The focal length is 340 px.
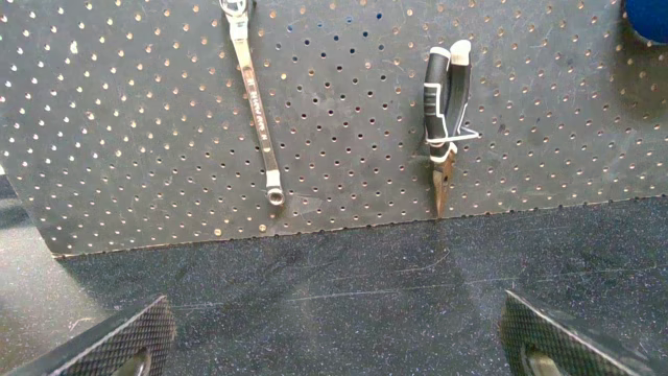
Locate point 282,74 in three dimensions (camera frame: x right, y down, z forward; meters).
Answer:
(-0.040, -0.104, 0.308)

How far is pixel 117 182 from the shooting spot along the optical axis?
1.176 ft

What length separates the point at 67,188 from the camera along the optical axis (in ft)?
1.190

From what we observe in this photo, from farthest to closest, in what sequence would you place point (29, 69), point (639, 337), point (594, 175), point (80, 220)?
point (80, 220)
point (594, 175)
point (29, 69)
point (639, 337)

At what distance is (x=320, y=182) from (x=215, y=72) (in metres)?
0.145

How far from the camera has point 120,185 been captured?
0.360 m

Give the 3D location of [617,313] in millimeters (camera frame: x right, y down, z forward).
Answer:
(215, 92, 248)

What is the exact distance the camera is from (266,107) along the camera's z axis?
32.2cm

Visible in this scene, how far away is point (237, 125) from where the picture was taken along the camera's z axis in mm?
330

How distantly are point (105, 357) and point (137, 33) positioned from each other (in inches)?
12.00

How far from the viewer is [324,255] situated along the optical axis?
34.7 cm

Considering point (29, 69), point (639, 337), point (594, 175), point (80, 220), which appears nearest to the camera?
point (639, 337)

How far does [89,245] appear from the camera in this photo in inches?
15.53

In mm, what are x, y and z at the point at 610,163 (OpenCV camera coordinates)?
(289, -26, 341)

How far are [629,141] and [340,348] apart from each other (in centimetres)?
34.2

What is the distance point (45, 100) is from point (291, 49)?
24.4 cm

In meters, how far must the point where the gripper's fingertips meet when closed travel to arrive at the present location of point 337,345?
0.179

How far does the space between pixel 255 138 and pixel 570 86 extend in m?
0.300

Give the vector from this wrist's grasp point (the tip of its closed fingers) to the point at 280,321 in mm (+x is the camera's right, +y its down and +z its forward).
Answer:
(-39, 74, 185)

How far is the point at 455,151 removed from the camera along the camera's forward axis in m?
0.311

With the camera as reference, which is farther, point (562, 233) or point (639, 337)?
point (562, 233)

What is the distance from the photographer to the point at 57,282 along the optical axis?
0.362m

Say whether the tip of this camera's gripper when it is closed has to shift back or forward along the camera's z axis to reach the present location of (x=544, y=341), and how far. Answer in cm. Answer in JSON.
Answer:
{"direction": "back", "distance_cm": 2.5}

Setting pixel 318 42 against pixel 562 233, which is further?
pixel 562 233

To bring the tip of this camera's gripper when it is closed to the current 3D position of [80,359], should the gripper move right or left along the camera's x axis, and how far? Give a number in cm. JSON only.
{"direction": "left", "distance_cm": 5.0}

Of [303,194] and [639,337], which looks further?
[303,194]

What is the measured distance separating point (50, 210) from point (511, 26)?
1.653 feet
